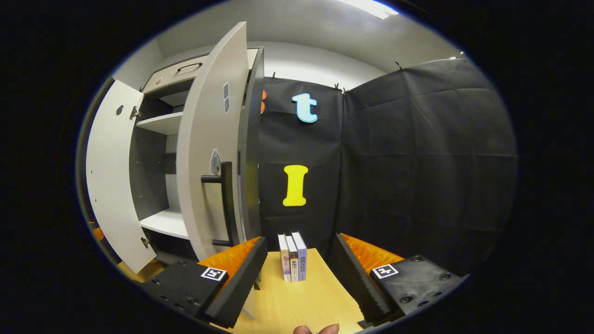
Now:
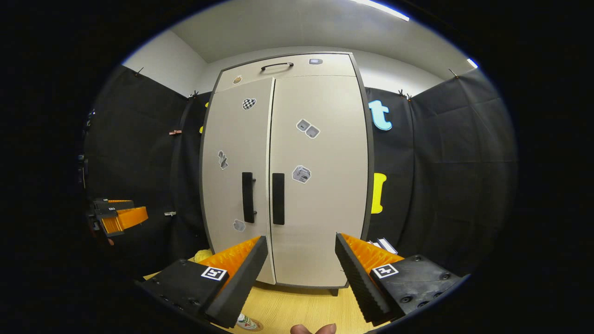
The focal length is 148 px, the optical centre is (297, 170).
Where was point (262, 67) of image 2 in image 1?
[178, 69]
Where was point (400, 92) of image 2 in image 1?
[335, 85]
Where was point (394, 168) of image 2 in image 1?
[318, 160]
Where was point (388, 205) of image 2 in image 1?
[312, 197]
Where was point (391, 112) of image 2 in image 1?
[319, 105]
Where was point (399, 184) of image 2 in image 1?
[324, 177]
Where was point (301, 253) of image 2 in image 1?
hidden
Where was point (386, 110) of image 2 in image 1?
[314, 103]
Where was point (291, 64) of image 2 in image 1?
[200, 64]
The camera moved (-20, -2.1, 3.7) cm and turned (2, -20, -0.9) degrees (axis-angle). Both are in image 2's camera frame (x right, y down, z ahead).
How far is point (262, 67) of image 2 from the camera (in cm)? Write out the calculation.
In image 1: (178, 69)
Lens distortion: too large to triangulate
Depth ≈ 40.2 cm
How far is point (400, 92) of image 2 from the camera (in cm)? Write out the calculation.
In image 1: (335, 85)
Lens distortion: too large to triangulate
Depth ≈ 93.0 cm
